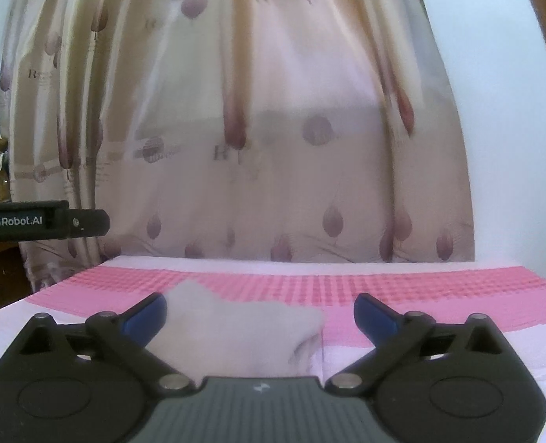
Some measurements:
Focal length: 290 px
Along the camera's viewing axis, the spot at pixel (119, 14) is 0.645 metres out.
From the viewpoint of this photo, the spot at pixel (70, 133) is 0.738 metres away.
The spot at pixel (322, 11) sits 0.602 metres from the camera.
The z-distance from the camera to the spot at pixel (392, 248) is 0.676 metres.
The camera is separated from the spot at pixel (333, 211) by 0.701 metres.
The spot at pixel (79, 240) is at a depth of 0.780 metres.
In this image, the depth of the spot at pixel (456, 233) is roughly 0.631 metres.
